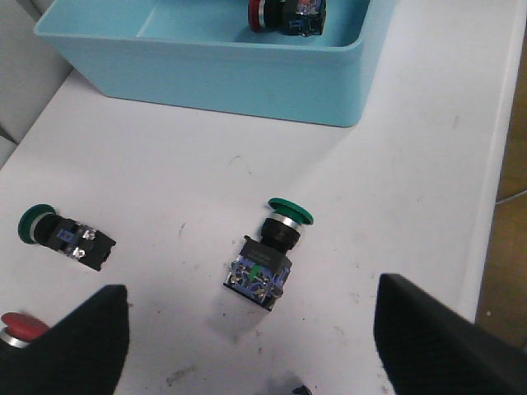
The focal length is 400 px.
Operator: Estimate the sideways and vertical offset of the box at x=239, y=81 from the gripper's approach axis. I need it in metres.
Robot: Left by 0.016 m, up by 0.032 m.
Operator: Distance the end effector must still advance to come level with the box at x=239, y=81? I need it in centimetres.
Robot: 24.0 cm.
